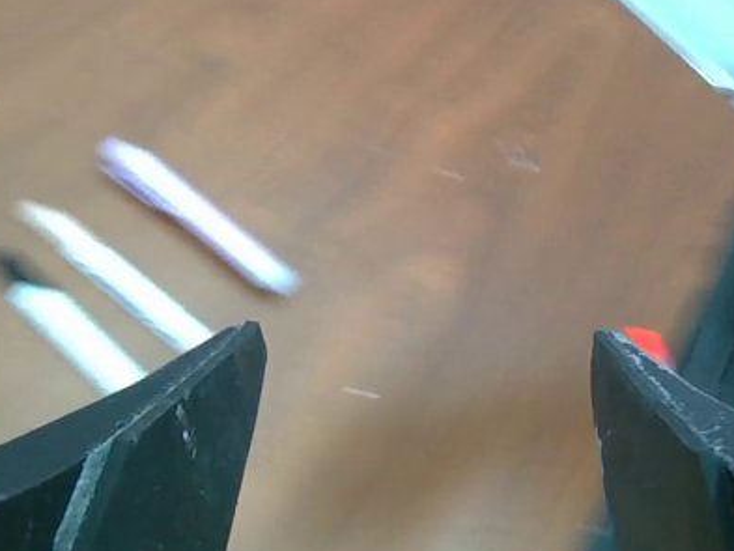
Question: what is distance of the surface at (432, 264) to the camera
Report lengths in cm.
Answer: 47.1 cm

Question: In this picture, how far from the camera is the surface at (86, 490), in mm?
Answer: 84 mm

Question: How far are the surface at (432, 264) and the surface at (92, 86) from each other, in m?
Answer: 0.229 m

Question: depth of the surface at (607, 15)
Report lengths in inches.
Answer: 23.9 in

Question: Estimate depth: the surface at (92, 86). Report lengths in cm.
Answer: 44.3 cm

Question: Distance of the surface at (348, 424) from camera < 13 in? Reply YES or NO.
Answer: NO

